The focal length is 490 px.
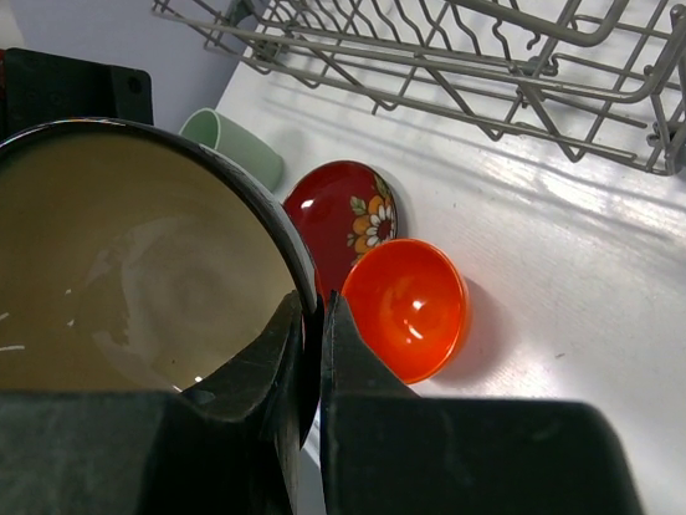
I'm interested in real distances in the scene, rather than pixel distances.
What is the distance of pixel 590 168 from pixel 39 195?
0.357 meters

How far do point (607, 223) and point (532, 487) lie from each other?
368mm

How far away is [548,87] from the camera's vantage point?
22.5 centimetres

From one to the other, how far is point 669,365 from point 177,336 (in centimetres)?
30.4

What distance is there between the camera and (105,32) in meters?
0.584

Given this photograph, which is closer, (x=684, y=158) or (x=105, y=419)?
(x=105, y=419)

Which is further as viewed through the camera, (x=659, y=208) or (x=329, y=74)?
(x=329, y=74)

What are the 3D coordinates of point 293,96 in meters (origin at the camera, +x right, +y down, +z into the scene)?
(-0.060, -0.197, 0.589)

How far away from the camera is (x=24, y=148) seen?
132 millimetres

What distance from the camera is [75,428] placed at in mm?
32

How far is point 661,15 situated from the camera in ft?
1.131

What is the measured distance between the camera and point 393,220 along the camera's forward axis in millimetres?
442

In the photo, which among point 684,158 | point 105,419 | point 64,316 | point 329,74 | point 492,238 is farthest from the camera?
point 329,74

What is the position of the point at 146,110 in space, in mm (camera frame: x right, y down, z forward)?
(-95, -71, 230)

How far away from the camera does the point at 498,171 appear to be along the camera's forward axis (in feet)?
1.341

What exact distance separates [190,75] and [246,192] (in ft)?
2.092

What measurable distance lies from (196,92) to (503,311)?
540 millimetres

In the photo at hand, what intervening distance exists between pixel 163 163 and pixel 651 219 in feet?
1.074

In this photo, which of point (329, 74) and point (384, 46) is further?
point (329, 74)

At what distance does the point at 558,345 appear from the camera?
1.165 ft

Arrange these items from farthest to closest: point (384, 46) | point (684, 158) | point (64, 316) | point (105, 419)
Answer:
1. point (384, 46)
2. point (684, 158)
3. point (64, 316)
4. point (105, 419)

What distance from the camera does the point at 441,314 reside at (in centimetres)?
39.0

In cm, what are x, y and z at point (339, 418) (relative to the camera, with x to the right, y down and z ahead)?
(0.0, 1.1, 3.3)
